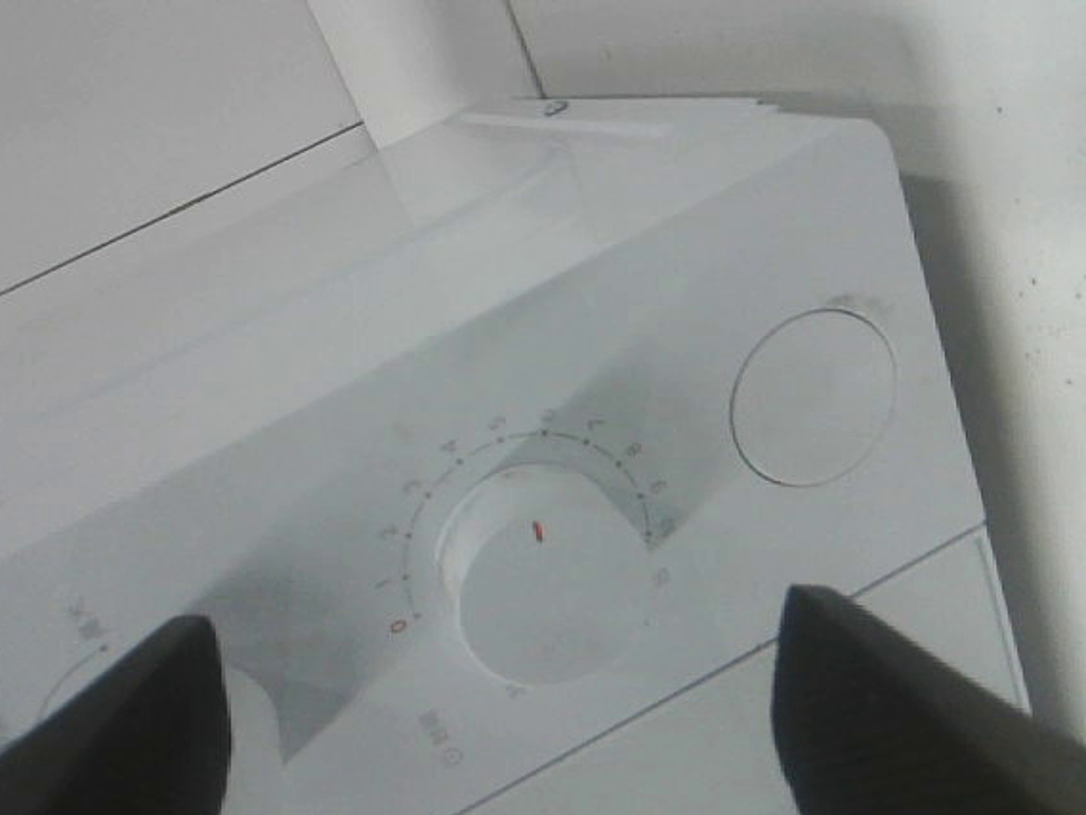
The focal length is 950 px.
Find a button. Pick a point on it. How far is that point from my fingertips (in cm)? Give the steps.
Where the fingertips would meet: pixel (476, 672), depth: about 12.0 cm
Button: pixel (812, 399), depth: about 18.3 cm
Ahead = object depth - fingertip depth = 18.3 - 12.0 = 6.3 cm
Right of the fingertips: about 6.4 cm
Down from the fingertips: about -3.6 cm
Total distance = sqrt(ahead^2 + right^2 + down^2) = sqrt(6.3^2 + 6.4^2 + (-3.6)^2) = 9.7 cm
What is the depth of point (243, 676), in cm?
16.8
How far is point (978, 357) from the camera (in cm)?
20.8
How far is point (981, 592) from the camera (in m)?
0.21
